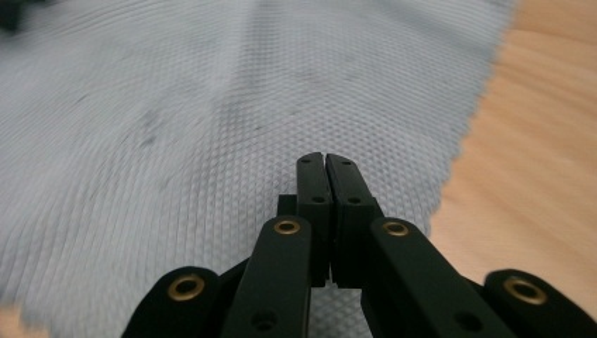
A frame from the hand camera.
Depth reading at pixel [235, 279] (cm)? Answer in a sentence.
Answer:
It's 6.6 centimeters away.
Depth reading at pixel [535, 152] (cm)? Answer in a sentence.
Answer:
It's 12.9 centimeters away.
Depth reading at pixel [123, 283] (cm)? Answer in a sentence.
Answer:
It's 9.6 centimeters away.
